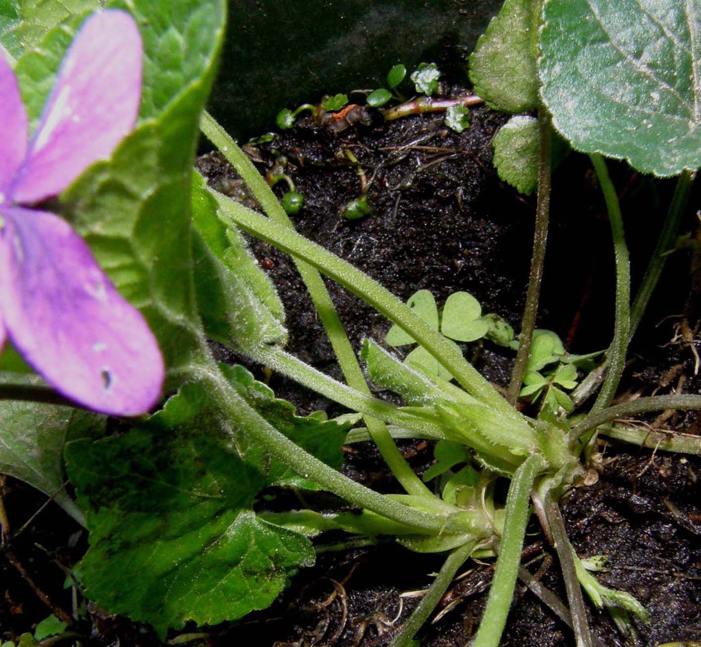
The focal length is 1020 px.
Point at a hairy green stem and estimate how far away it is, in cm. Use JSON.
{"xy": [318, 302], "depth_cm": 14.2}
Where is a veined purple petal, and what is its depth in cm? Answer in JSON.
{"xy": [85, 107], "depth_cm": 8.6}
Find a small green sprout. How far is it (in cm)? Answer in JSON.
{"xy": [448, 323], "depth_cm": 15.1}
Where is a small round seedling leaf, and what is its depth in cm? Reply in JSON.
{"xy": [523, 152], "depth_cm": 14.4}
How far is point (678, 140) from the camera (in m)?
0.123
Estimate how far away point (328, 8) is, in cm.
16.0
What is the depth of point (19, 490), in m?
0.160
